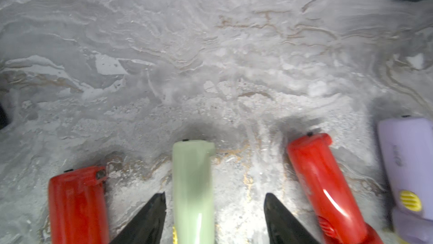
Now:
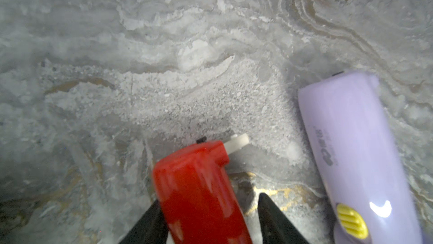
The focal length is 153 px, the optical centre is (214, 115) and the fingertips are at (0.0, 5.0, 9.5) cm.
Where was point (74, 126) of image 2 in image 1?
[249, 116]
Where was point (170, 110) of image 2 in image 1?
[300, 118]
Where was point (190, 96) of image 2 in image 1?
[312, 112]
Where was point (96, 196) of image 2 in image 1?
[255, 157]
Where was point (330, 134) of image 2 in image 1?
[403, 148]
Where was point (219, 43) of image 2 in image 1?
[332, 84]
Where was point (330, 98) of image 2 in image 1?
[404, 129]
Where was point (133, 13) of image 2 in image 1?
[288, 60]
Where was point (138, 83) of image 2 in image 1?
[285, 99]
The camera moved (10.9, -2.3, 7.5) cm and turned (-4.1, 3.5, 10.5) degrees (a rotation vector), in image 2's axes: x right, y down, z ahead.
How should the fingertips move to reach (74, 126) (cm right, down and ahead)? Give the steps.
Same point in image 1: (249, 116)
Lens distortion: small
With the camera's turn undone = (249, 116) rotated by (4.1, -3.5, -10.5) degrees = (238, 100)
Disparity in x = 238 - 74 = 164 px
Pixels from centre = 238 - 214 = 24 px
Depth = (focal length * move right - pixels from centre * move ahead) / disparity = (153 * 10.9 - 24 * 7.5) / 164 = (1667.7 - 180) / 164 = 1487.7 / 164 = 9.1 cm
Right of the camera = (x - centre x) * depth / focal length = (74 - 214) * 9.1 / 153 = -8.3 cm
Down from the camera = (y - centre y) * depth / focal length = (126 - 115) * 9.1 / 153 = 0.7 cm
Offset = (right, down, depth) - fingertips = (-8.3, 0.7, 9.1) - (0.0, 5.0, 9.5) = (-8.3, -4.3, -0.4) cm
Between the fingers? no
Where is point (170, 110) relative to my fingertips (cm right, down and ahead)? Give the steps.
Same point in image 1: (300, 118)
Lens distortion: small
With the camera's turn undone = (300, 118) rotated by (4.1, -3.5, -10.5) degrees = (287, 93)
Disparity in x = 287 - 170 = 117 px
Pixels from centre = 287 - 214 = 73 px
Depth = (focal length * move right - pixels from centre * move ahead) / disparity = (153 * 10.9 - 73 * 7.5) / 117 = (1667.7 - 547.5) / 117 = 1120.2 / 117 = 9.6 cm
Right of the camera = (x - centre x) * depth / focal length = (170 - 214) * 9.6 / 153 = -2.8 cm
Down from the camera = (y - centre y) * depth / focal length = (110 - 115) * 9.6 / 153 = -0.3 cm
Offset = (right, down, depth) - fingertips = (-2.8, -0.3, 9.6) - (0.0, 5.0, 9.5) = (-2.8, -5.3, 0.1) cm
Between the fingers? no
